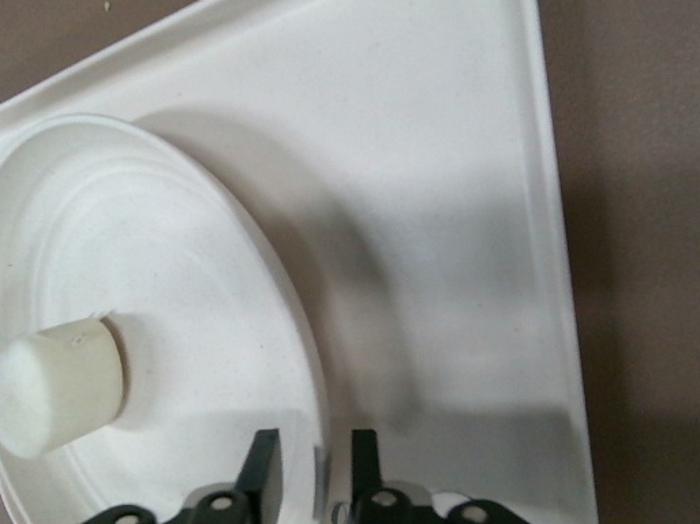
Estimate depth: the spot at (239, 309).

18.2 centimetres or so.

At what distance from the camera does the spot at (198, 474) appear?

20.6 centimetres, roughly.

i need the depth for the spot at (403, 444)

I'd say 16.3 centimetres.

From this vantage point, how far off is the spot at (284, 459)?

Around 18.2 centimetres.

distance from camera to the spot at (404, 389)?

I'd say 16.0 centimetres.

